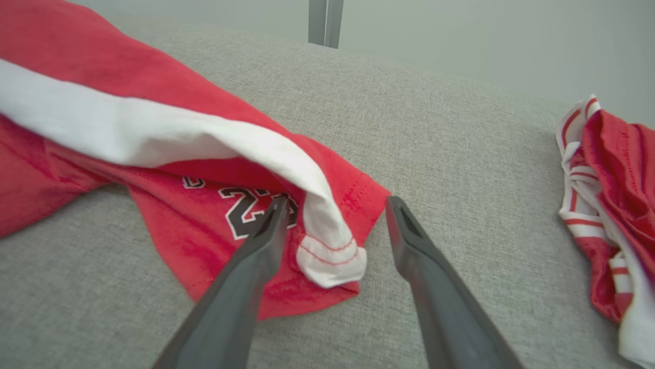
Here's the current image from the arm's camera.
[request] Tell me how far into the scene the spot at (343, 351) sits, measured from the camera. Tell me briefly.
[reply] 4.0 inches from the camera.
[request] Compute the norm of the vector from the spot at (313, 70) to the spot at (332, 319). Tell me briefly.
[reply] Estimated: 8.6 inches.
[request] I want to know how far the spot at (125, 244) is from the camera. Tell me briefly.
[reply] I'd estimate 4.7 inches.
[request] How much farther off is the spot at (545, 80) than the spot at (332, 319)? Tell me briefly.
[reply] The spot at (545, 80) is 16.3 inches farther back.
